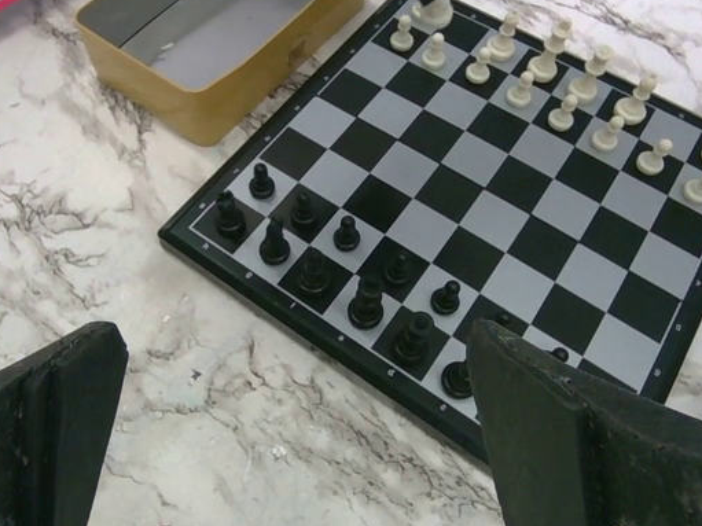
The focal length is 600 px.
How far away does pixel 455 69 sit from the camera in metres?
0.42

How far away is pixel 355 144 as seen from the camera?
383mm

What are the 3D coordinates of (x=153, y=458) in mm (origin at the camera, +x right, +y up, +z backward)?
(-103, -101, -303)

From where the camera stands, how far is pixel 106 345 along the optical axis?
0.442ft

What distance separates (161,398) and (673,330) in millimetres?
284

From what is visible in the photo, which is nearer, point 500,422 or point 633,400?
point 633,400

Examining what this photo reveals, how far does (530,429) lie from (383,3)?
0.41m

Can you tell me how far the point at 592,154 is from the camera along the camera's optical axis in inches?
15.38

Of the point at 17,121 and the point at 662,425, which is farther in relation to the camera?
the point at 17,121

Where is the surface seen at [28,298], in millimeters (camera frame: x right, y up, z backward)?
(-190, -21, -338)

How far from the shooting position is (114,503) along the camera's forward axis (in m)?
0.29

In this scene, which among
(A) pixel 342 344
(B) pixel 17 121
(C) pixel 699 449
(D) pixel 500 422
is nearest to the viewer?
(C) pixel 699 449

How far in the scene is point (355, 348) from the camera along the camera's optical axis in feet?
1.05

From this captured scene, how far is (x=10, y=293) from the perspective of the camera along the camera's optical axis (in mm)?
339

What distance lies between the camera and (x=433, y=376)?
1.038 feet

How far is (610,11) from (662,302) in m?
0.26

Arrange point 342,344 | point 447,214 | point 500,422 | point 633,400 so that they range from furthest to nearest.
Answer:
point 447,214 > point 342,344 > point 500,422 > point 633,400

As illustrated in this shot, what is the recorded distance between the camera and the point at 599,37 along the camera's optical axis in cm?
46.7

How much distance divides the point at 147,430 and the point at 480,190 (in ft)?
0.78

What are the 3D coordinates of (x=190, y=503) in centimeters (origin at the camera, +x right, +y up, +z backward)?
(-8.1, -12.1, -29.5)

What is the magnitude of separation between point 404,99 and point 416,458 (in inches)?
9.03

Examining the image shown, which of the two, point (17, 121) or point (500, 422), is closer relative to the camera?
point (500, 422)

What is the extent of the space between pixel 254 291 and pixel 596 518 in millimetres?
264
